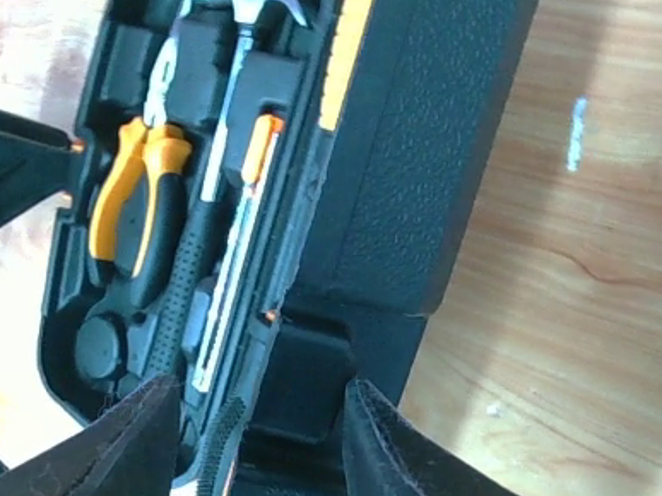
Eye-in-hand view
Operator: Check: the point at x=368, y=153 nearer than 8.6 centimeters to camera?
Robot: No.
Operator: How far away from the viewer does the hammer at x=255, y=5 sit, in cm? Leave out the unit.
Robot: 29.7
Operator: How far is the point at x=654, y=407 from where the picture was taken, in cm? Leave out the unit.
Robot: 22.8
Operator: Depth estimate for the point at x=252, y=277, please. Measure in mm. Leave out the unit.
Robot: 286
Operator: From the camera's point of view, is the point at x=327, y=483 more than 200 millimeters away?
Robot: No.
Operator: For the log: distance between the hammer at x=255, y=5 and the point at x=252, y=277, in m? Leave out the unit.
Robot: 0.118
